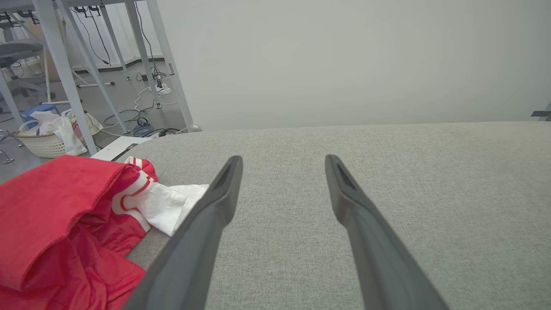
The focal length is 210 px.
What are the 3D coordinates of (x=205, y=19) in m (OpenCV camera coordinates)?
(-0.184, -0.339, 0.545)

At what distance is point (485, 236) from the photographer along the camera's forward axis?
22.2cm

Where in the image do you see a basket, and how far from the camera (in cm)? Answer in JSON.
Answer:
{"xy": [47, 144], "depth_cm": 99.4}

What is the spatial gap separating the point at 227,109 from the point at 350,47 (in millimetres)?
413

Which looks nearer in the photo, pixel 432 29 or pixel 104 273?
pixel 104 273

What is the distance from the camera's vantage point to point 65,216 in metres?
0.168

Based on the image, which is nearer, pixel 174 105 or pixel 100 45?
pixel 174 105

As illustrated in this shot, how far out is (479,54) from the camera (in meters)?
0.547

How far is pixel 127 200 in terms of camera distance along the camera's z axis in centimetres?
24.4

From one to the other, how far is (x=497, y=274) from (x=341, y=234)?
0.505ft

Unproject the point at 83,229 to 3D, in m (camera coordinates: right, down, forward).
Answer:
(-0.198, 0.084, 0.207)

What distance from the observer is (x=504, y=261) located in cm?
20.0

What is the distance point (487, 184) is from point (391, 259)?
0.351 meters

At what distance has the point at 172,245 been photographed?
62mm

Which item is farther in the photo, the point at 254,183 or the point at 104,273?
the point at 254,183

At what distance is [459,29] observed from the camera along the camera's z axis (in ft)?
1.691

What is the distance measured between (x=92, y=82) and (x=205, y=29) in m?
2.322

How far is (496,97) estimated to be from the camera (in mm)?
611
